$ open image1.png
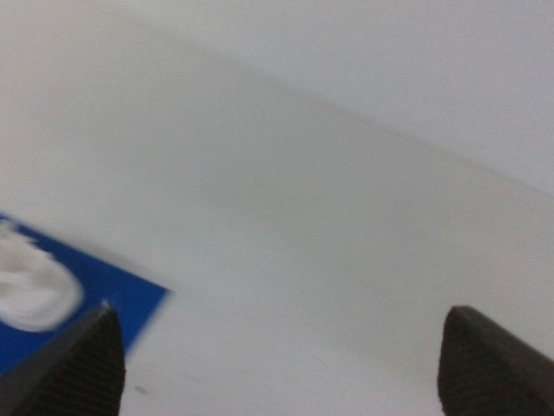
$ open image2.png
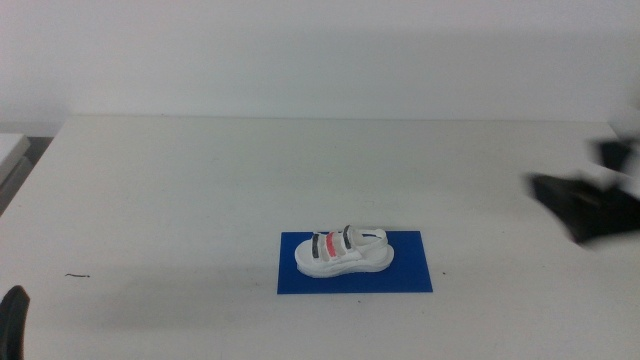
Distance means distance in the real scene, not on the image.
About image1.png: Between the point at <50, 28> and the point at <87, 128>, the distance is 0.164 metres.
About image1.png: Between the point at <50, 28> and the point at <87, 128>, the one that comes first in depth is the point at <87, 128>.
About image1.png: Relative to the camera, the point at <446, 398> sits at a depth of 0.117 metres.
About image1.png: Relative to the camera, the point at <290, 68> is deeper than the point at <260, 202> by 0.098 metres.
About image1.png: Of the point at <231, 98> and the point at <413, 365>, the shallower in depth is the point at <413, 365>.
